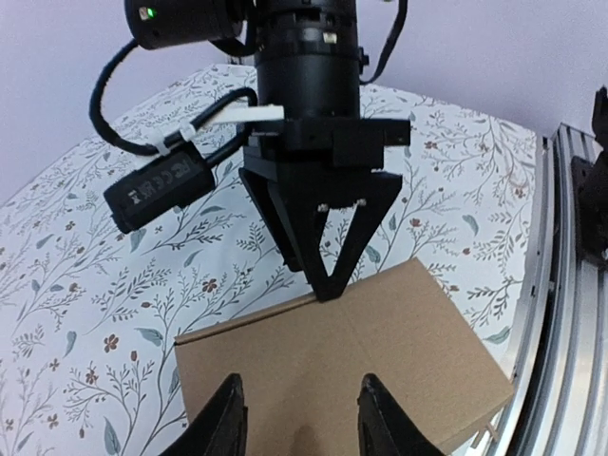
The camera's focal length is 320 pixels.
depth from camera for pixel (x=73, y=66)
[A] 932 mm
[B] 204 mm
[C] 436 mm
[C]
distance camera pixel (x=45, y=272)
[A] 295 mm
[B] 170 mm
[A]
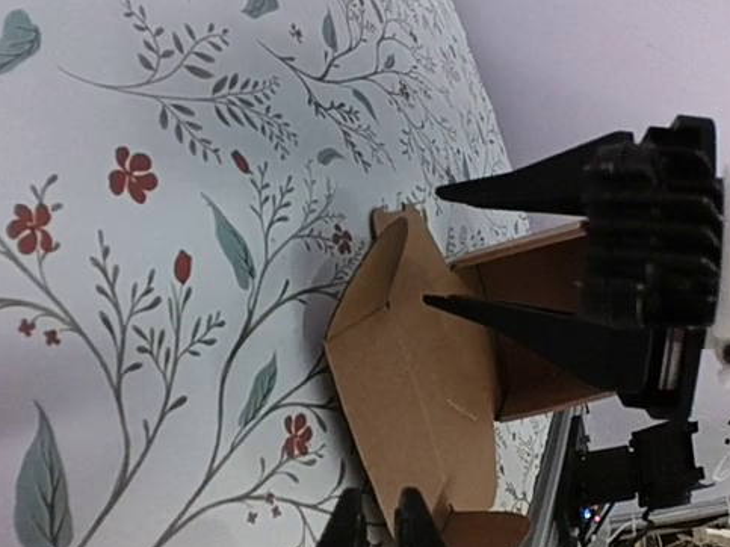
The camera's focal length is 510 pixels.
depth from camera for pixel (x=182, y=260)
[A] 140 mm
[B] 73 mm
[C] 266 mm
[A]
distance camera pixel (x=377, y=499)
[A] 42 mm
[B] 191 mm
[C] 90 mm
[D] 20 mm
[B]
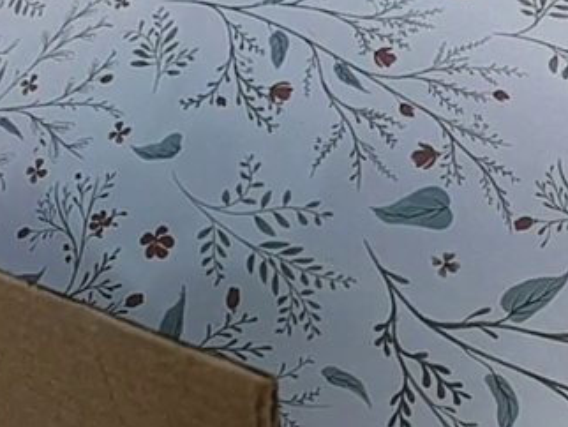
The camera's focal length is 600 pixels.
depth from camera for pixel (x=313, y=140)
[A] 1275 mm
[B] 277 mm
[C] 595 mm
[B]
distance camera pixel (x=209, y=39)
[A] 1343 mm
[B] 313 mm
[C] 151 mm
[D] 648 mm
[B]
